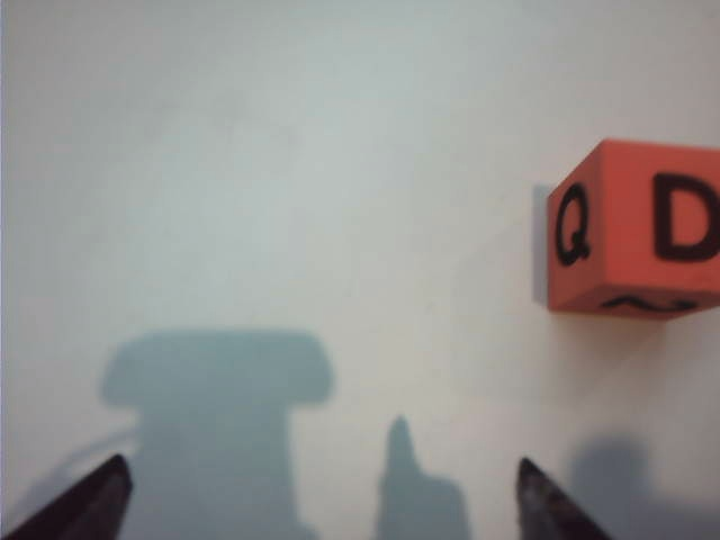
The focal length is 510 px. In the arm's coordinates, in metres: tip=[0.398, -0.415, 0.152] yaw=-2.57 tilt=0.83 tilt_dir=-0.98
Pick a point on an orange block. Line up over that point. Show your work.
Orange block: pixel (630, 241)
Spot straight below the gripper: (348, 458)
Gap right in the image ~ 0.093 m
Gap up in the image ~ 0.070 m
Image right, in the arm's axes = (cos(yaw), sin(yaw)) = (cos(-2.57), sin(-2.57)) = (-0.841, -0.541)
Image up, in the arm's axes = (-sin(yaw), cos(yaw)) = (0.541, -0.841)
Move = gap right * image right + gap up * image up = 0.093 * (-0.841, -0.541) + 0.070 * (0.541, -0.841) = (-0.040, -0.109) m
Goal = tip + move = (0.398, -0.415) + (-0.040, -0.109) = (0.358, -0.524) m
Length of the move = sqrt((-0.040)**2 + (-0.109)**2) = 0.116 m
Lined up already (within 0.02 m)? 0.116 >= 0.02, so no
